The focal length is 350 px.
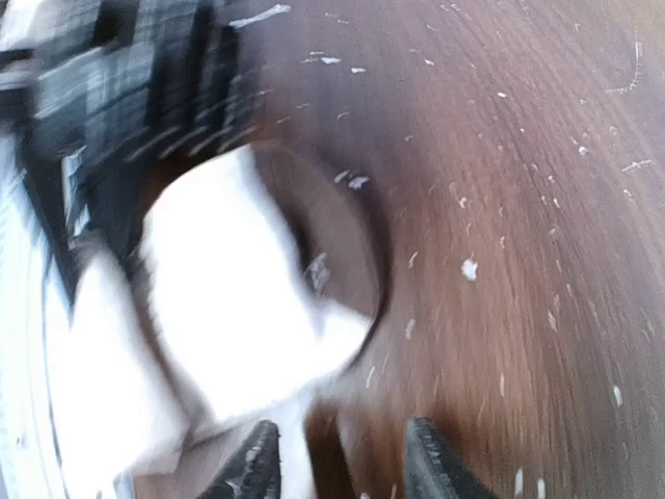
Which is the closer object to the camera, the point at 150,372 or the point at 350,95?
the point at 150,372

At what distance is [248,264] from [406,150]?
0.071m

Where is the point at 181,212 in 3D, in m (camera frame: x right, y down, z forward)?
(-0.055, -0.012, 0.117)

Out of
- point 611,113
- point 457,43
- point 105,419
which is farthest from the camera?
point 457,43

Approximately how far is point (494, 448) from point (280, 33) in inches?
8.19

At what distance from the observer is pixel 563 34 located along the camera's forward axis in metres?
0.129

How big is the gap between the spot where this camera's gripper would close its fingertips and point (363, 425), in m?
0.016

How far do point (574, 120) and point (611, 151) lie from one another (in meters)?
0.020

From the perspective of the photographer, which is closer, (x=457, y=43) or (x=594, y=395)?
(x=594, y=395)

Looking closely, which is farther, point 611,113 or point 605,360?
point 611,113

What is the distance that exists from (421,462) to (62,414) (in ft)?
0.577

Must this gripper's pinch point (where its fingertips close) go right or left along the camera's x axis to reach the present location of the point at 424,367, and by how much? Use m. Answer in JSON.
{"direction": "right", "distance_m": 0.026}

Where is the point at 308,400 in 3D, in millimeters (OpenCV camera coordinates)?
(-10, 52, 112)

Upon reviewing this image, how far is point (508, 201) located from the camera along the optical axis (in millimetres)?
116

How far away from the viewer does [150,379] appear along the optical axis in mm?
100

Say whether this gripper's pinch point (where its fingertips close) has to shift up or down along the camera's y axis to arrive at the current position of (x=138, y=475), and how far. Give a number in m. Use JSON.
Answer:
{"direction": "down", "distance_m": 0.046}

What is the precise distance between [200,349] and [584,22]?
9.31 inches

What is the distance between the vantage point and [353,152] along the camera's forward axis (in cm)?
13.4

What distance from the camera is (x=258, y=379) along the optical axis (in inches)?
4.31

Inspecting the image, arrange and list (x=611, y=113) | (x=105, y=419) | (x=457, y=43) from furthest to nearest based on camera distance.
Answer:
(x=457, y=43), (x=611, y=113), (x=105, y=419)

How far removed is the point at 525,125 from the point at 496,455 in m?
0.122

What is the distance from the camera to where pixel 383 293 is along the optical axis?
117mm

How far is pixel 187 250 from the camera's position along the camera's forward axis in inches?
4.62

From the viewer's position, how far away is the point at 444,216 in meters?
0.119

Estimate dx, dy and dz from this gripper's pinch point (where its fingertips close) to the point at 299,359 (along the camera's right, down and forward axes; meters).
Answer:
(-0.014, -0.019, 0.016)

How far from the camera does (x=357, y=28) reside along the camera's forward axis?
0.153 metres

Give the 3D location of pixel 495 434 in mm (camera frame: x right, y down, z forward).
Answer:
(51, 61, 96)
